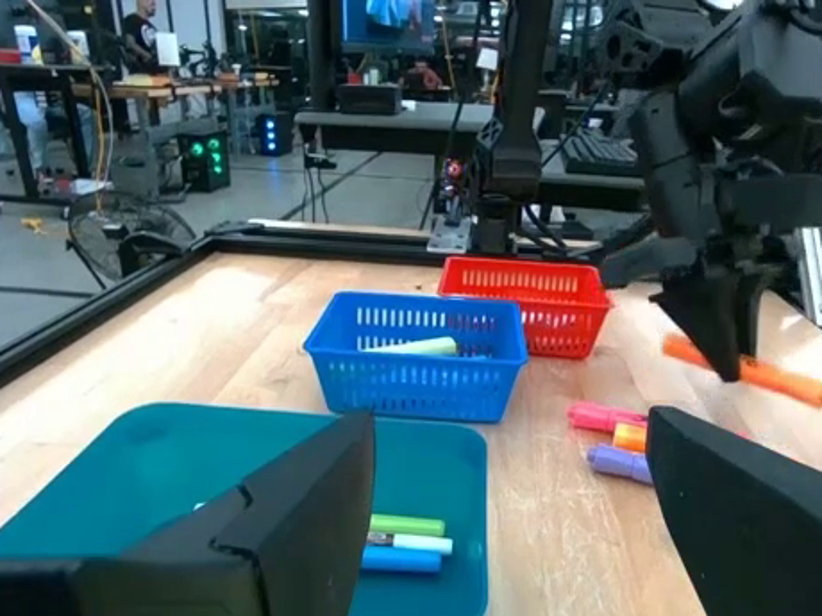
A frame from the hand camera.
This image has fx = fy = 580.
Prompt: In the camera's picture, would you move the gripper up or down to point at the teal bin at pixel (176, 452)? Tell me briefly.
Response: Down, in the camera frame.

